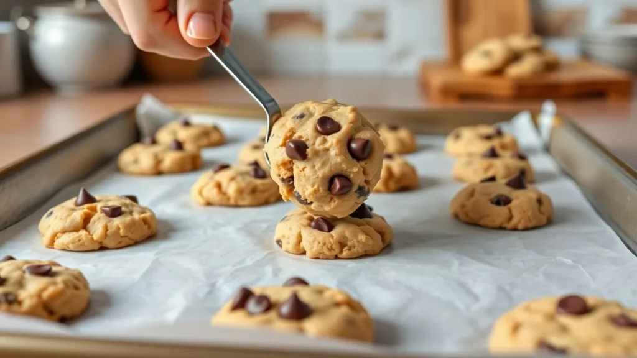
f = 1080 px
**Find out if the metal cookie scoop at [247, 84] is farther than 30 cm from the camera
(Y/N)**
Y

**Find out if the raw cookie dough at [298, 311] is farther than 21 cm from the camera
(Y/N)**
Y

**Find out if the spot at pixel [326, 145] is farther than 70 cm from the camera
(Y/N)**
N

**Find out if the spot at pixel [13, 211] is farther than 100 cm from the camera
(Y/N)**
N

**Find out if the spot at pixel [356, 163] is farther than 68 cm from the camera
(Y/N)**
N

